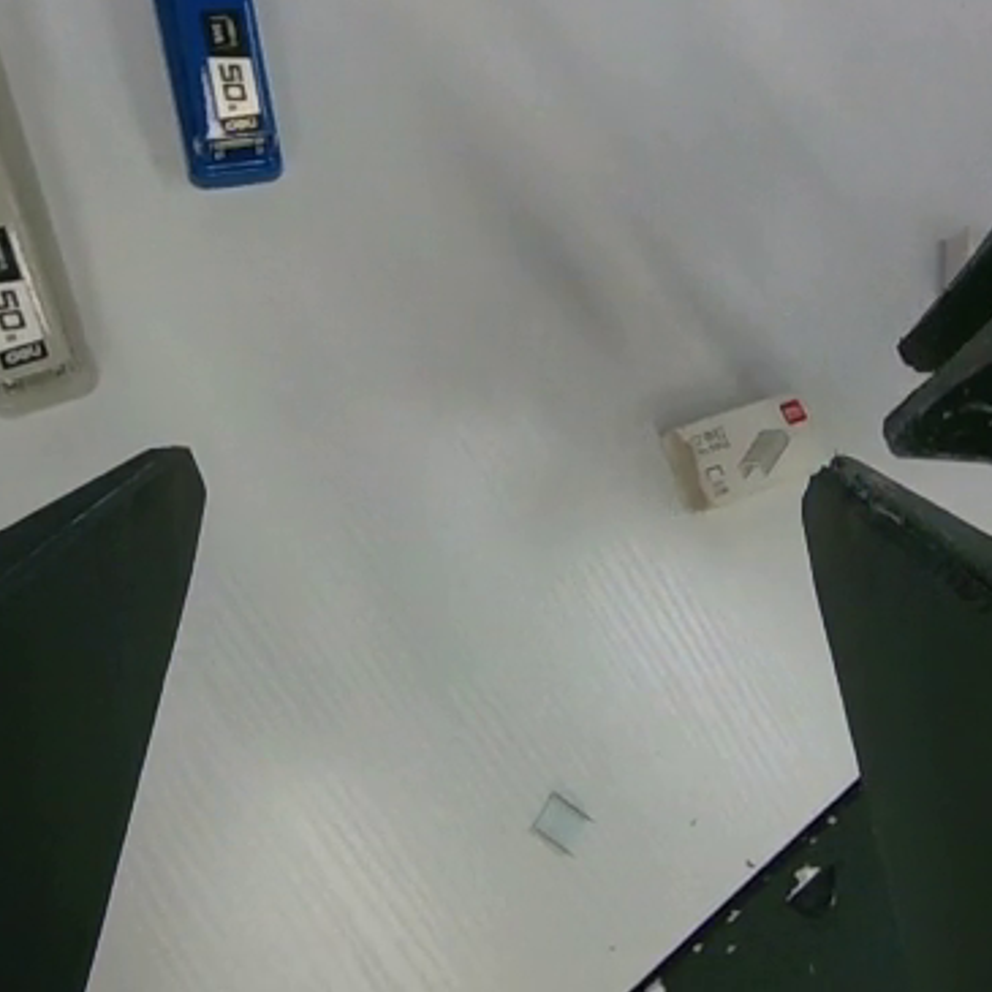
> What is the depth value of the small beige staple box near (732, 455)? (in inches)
14.7
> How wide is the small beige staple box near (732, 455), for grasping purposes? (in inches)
1.2
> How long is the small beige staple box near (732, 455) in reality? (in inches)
2.1
